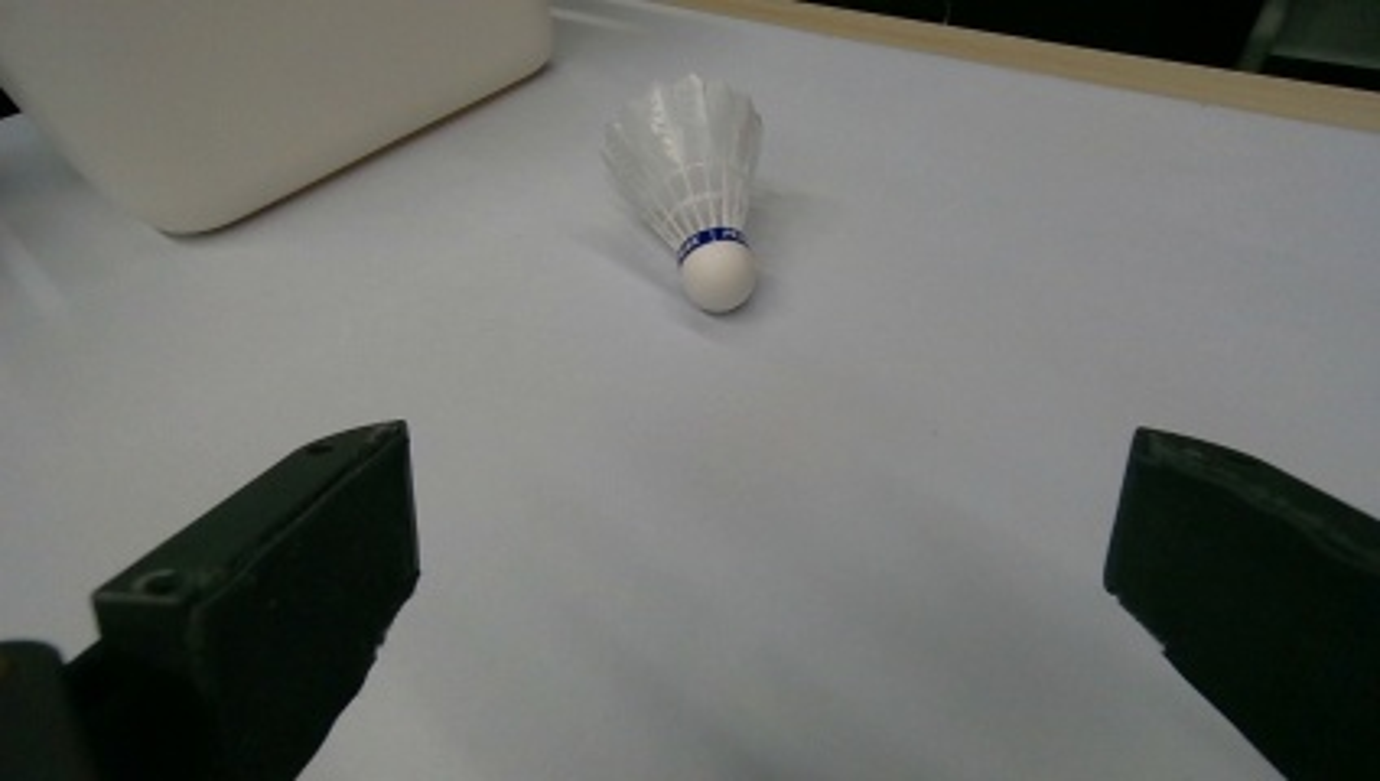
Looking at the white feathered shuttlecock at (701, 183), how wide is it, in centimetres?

5.3cm

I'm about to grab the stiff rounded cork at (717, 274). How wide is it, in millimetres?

25mm

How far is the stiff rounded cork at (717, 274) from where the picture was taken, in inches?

9.2in

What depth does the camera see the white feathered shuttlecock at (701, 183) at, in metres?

0.245m

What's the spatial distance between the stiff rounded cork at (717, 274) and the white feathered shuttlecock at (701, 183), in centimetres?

3.5cm

